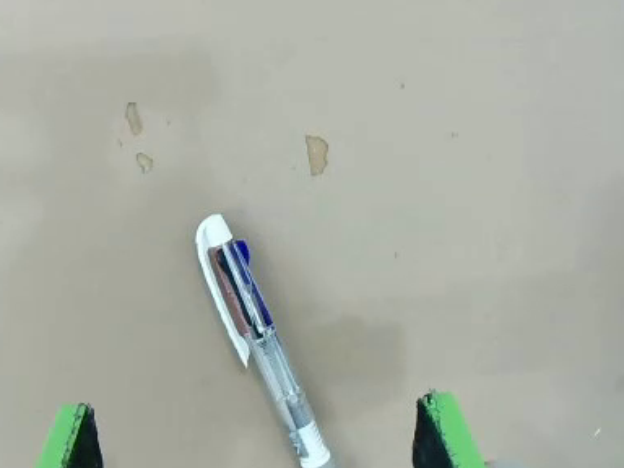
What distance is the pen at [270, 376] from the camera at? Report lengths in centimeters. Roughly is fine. Around 19cm.
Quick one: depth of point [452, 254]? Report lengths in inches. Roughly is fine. The depth is 8in.
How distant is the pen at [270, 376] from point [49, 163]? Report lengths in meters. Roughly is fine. Looks like 0.10m.
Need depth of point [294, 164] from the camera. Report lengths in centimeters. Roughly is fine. I'd estimate 18cm.
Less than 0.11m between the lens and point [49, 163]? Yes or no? No.
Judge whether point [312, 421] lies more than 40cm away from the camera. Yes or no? No.
